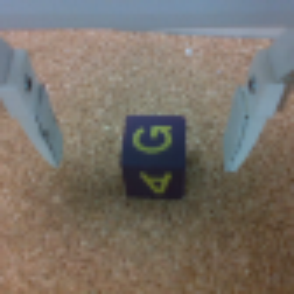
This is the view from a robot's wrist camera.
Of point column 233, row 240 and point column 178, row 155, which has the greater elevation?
point column 178, row 155
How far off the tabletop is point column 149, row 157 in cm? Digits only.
3.5
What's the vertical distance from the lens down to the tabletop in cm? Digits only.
19.2
